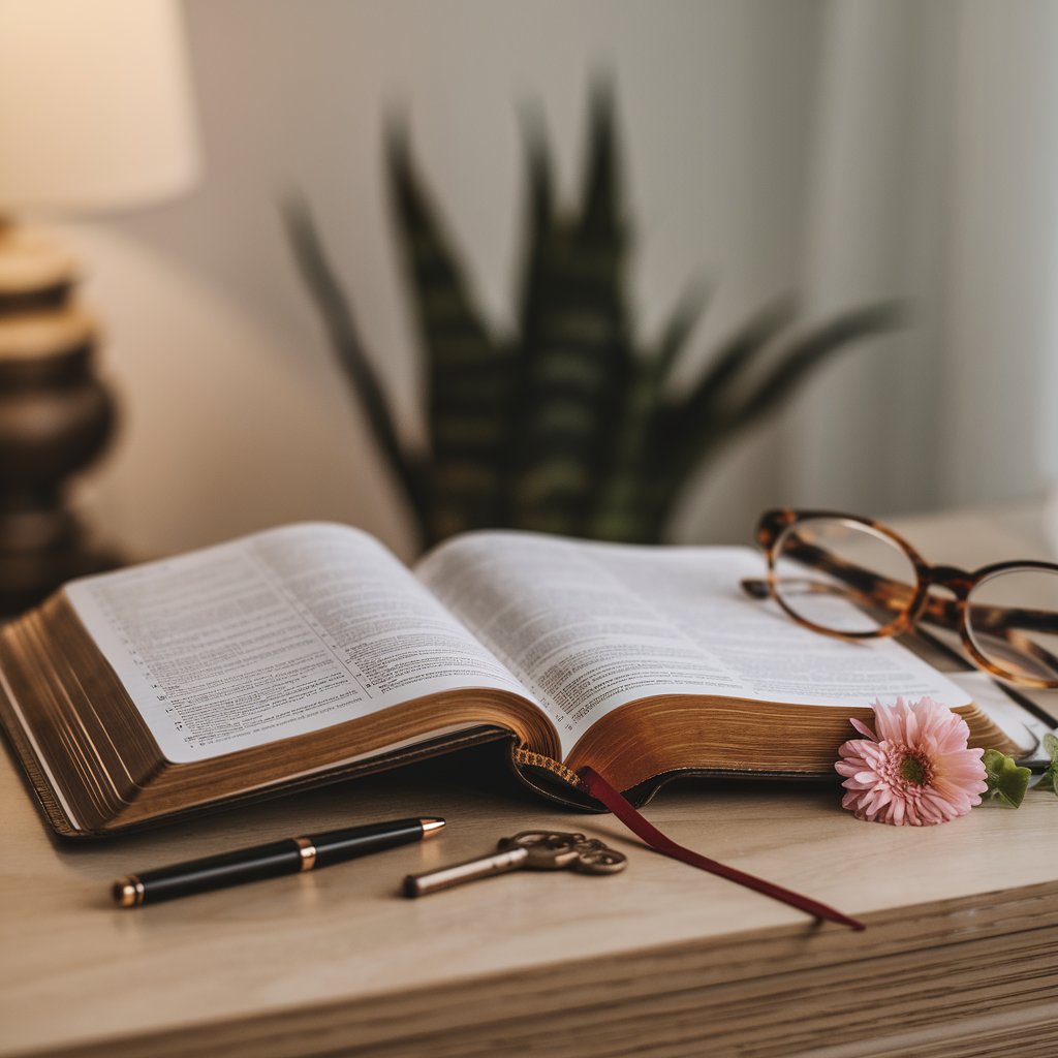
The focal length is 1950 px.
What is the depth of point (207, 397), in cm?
158.9
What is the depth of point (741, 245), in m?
1.718
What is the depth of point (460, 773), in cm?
69.7
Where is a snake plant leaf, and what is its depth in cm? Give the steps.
Position in the image: (570, 347)
Edge pixels: (552, 531), (602, 93)
Apparent size = sqrt((602 - 552)^2 + (531 - 93)^2) = 441 px
Actual size: about 28.8 cm
Depth = focal length * actual size / apparent size = 1950 * 28.8 / 441 = 127.3 cm
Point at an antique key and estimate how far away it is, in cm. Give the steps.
Position in the image: (524, 856)
Edge pixels: (405, 879), (623, 853)
Apparent size = sqrt((623 - 405)^2 + (879 - 853)^2) = 220 px
Actual size: about 7.1 cm
Depth = focal length * actual size / apparent size = 1950 * 7.1 / 220 = 62.9 cm
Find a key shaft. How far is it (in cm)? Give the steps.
Position in the image: (465, 872)
Edge pixels: (403, 889), (528, 853)
Apparent size = sqrt((528 - 403)^2 + (889 - 853)^2) = 130 px
Actual size: about 4.1 cm
Depth = focal length * actual size / apparent size = 1950 * 4.1 / 130 = 61.5 cm
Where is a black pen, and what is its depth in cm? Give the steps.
Position in the image: (270, 861)
Edge pixels: (115, 895), (441, 822)
Apparent size = sqrt((441 - 115)^2 + (895 - 822)^2) = 334 px
Actual size: about 10.7 cm
Depth = focal length * actual size / apparent size = 1950 * 10.7 / 334 = 62.5 cm
